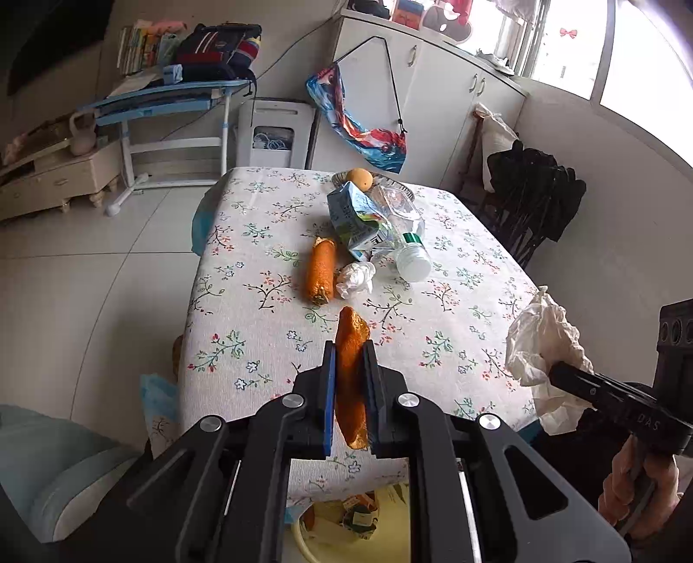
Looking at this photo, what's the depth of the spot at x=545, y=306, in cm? 14.8 cm
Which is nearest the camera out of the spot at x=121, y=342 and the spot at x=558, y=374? the spot at x=558, y=374
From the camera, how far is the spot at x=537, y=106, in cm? 101.6 cm
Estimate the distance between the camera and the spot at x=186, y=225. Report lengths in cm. 96.0 cm
